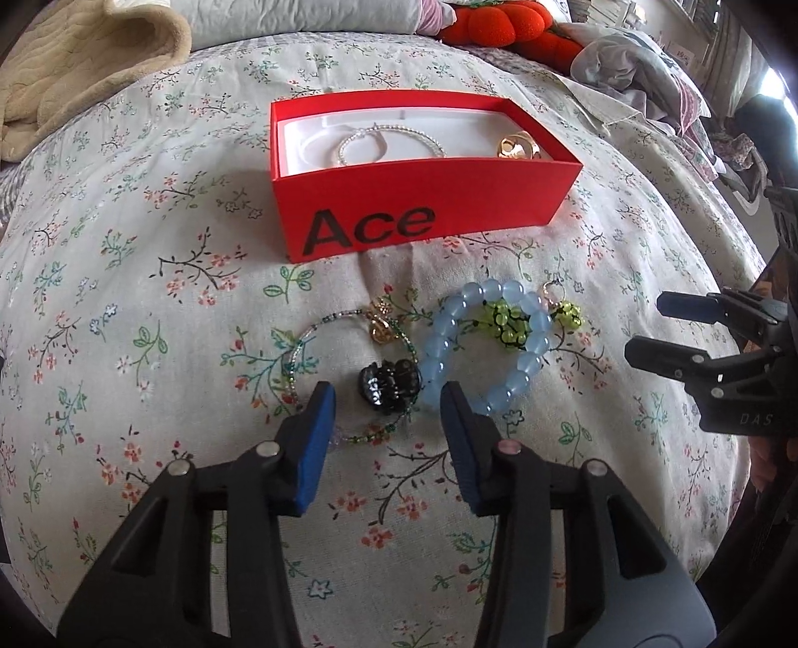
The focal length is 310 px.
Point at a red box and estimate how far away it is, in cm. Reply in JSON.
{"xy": [339, 210], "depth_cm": 13.5}
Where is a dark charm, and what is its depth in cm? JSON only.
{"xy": [389, 388], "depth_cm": 11.8}
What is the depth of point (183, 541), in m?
0.041
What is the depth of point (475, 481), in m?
0.068
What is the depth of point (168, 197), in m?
0.173
